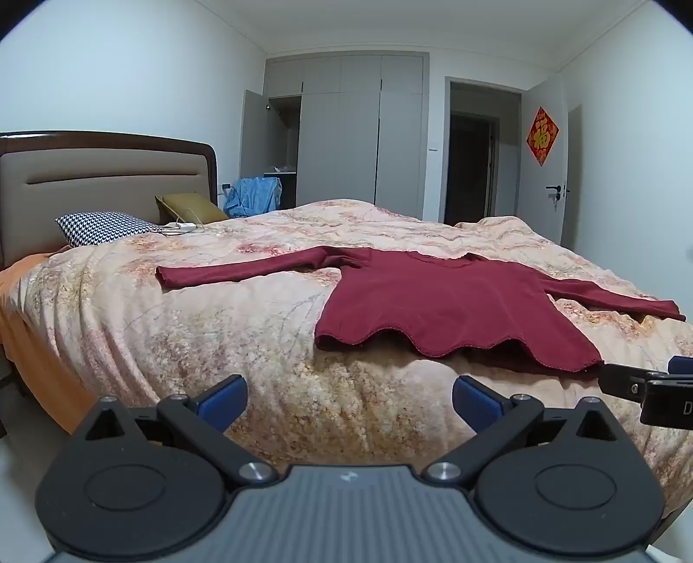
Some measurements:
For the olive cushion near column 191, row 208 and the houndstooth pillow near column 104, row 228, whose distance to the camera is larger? olive cushion
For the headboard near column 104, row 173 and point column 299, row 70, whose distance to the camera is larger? point column 299, row 70
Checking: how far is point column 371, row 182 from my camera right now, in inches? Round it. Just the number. 121
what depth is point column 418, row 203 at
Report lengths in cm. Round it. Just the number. 306
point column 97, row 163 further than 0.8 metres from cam yes
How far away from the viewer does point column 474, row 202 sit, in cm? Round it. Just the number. 435
